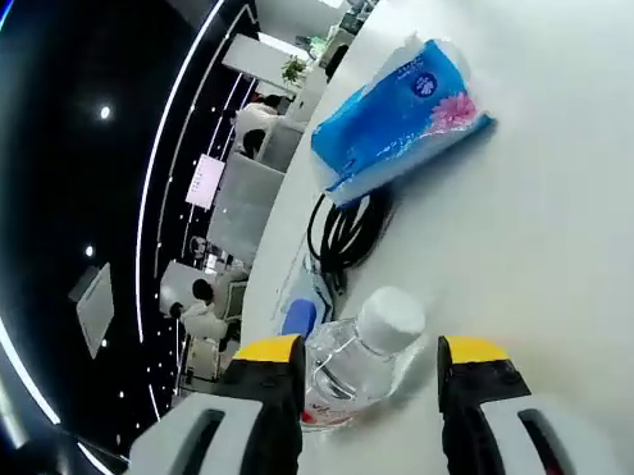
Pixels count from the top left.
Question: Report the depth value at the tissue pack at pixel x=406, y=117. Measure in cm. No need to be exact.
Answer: 17 centimeters

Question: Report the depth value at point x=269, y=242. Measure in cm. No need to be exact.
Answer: 92 centimeters

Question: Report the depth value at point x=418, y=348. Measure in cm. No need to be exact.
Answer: 16 centimeters

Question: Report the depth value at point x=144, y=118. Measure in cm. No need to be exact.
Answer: 315 centimeters

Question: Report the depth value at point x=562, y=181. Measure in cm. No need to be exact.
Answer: 9 centimeters

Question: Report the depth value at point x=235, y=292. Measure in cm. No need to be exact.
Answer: 292 centimeters

